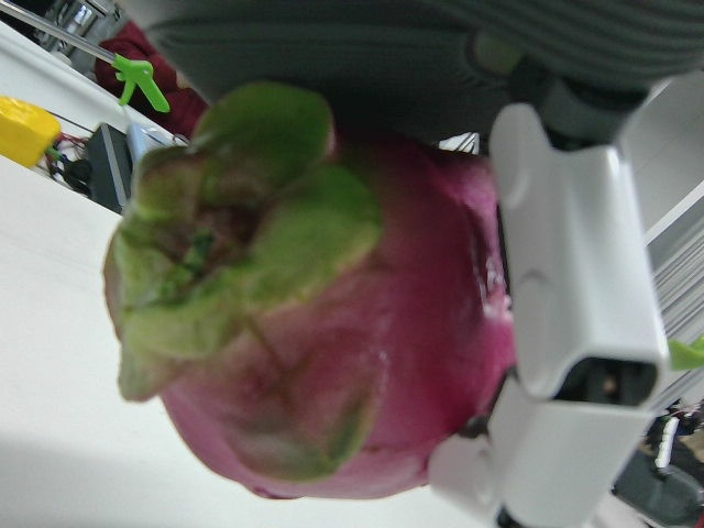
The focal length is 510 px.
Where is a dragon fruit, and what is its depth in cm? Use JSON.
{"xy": [306, 292], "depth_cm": 8.2}
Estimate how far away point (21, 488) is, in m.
0.295
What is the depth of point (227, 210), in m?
0.087
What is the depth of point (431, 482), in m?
0.101
